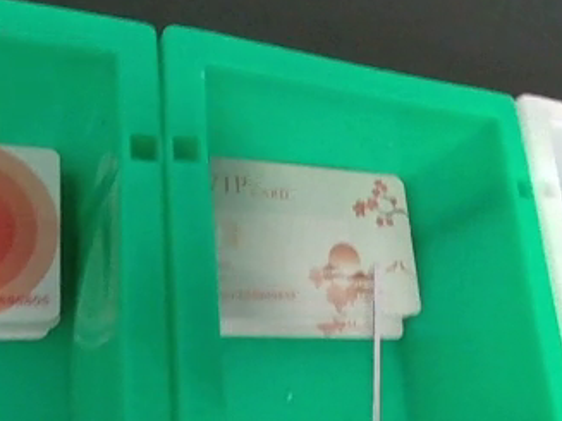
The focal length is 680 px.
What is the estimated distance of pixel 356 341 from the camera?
0.25m

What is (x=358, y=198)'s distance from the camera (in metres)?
0.25

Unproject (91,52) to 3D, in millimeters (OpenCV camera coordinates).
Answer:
(-45, -38, 171)

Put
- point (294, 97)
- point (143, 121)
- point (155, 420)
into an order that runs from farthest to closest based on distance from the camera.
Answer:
point (294, 97) > point (143, 121) > point (155, 420)

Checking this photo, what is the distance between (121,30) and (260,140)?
62 mm

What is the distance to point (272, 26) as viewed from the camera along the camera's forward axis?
296 mm

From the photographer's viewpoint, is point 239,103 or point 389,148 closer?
point 239,103

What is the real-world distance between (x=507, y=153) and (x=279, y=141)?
0.247ft

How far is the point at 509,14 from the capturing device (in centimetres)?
36.8

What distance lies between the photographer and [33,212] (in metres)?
0.21

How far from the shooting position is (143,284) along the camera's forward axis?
0.15 metres

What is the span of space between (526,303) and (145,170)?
0.12 meters

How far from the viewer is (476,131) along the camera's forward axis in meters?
0.23

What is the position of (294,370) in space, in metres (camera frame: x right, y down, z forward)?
(0.005, 0.057, 0.241)

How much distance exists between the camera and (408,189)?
0.26 meters

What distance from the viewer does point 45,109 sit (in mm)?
195

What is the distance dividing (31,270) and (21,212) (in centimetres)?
1.8

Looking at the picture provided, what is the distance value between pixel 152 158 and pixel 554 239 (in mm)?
128

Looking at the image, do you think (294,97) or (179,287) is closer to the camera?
(179,287)

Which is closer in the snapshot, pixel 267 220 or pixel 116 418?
pixel 116 418

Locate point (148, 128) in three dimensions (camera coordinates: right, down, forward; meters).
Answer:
(-0.031, -0.020, 0.169)

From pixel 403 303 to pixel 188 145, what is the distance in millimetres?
112

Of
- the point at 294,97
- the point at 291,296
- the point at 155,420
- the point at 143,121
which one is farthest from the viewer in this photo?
the point at 291,296
